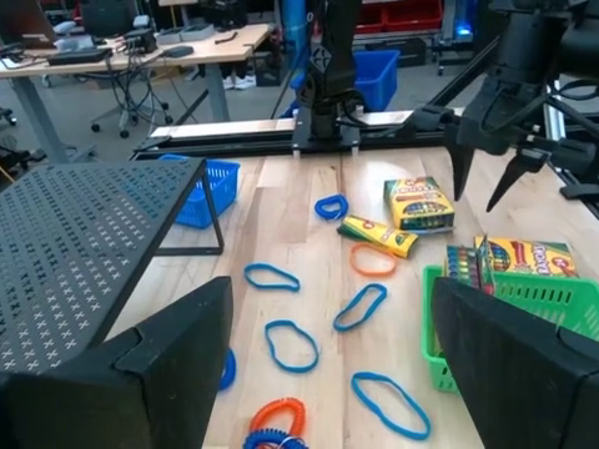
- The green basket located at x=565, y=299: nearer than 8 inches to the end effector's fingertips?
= Nope.
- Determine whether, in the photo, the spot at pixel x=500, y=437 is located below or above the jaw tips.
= Below.
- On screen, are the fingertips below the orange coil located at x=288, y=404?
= Nope.
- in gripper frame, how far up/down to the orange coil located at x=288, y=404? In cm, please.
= down: 21.0
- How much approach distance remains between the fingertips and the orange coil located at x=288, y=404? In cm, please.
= 18.2
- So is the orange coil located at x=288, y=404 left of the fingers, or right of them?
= left
